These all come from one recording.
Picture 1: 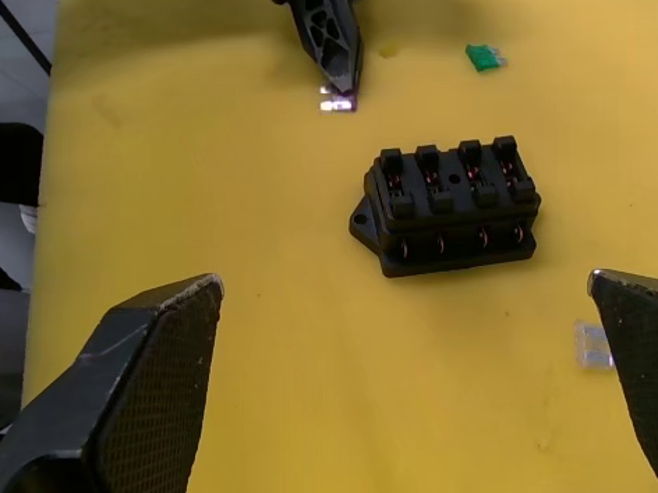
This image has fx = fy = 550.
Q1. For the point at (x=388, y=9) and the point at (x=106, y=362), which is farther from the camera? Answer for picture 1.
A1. That would be the point at (x=388, y=9).

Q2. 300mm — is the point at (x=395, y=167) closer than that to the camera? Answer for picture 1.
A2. Yes.

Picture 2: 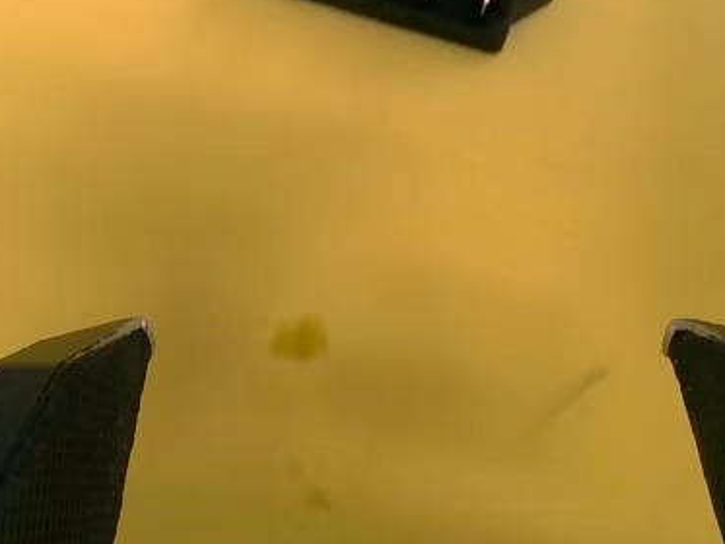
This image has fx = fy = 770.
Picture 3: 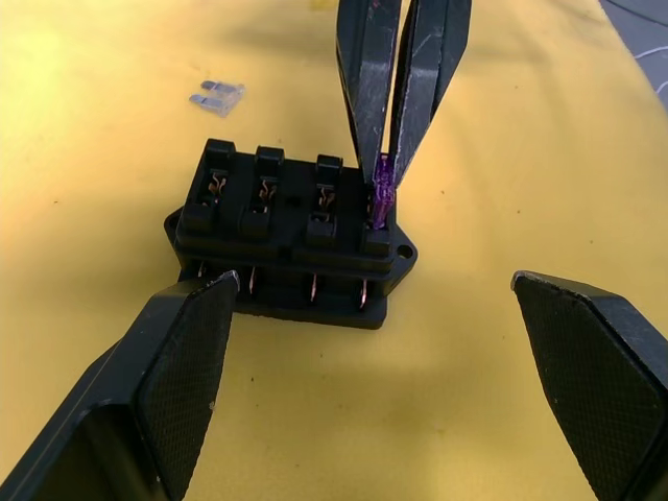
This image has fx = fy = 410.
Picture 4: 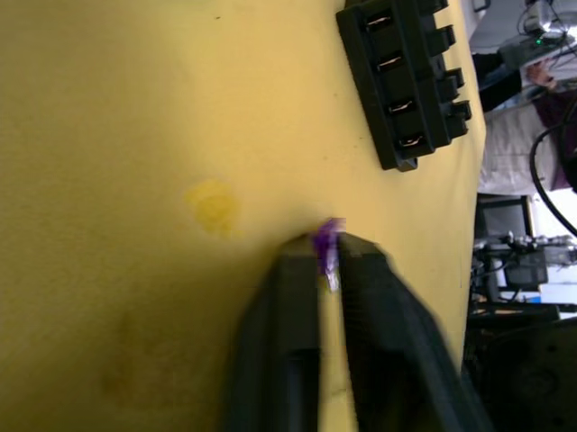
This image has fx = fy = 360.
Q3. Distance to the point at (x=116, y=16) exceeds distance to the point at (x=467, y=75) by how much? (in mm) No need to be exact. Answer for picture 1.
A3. It's 59mm deeper.

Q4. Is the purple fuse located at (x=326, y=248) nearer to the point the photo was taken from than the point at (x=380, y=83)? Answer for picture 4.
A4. Yes.

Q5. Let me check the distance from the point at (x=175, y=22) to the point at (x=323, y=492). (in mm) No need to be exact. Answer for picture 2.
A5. It's about 124mm.

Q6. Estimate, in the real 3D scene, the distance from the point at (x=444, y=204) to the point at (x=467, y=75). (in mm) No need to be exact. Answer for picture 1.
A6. The distance is about 112mm.

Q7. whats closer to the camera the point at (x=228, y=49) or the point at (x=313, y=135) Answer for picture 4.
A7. The point at (x=228, y=49), it seems.

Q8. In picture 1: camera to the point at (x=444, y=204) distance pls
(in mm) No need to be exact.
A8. The camera is 200mm from the point at (x=444, y=204).

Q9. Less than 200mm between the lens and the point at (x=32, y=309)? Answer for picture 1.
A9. No.

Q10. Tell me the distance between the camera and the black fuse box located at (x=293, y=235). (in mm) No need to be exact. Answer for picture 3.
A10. It's roughly 116mm from the lens.

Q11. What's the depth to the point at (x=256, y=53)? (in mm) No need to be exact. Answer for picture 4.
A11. That's 96mm.

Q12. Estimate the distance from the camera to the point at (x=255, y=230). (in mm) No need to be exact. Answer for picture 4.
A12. Depth: 88mm.

